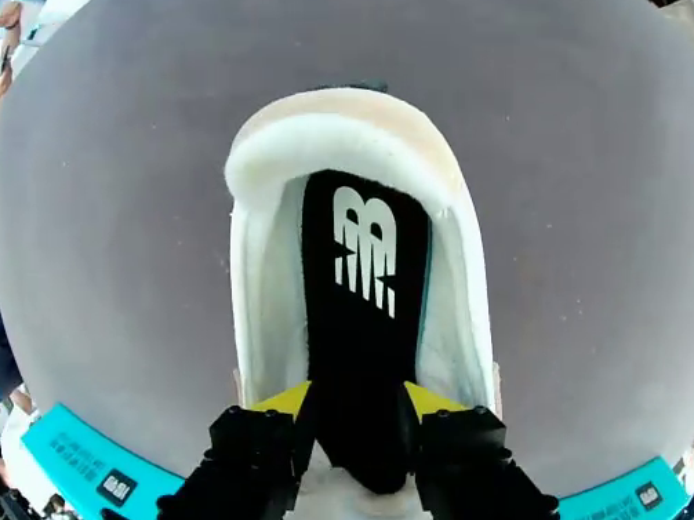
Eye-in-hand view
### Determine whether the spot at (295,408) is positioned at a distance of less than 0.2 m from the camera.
Yes.

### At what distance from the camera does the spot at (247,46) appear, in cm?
15

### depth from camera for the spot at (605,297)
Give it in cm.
16

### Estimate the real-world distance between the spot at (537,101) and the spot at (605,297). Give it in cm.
15

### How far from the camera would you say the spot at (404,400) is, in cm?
10

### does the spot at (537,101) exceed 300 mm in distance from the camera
No.

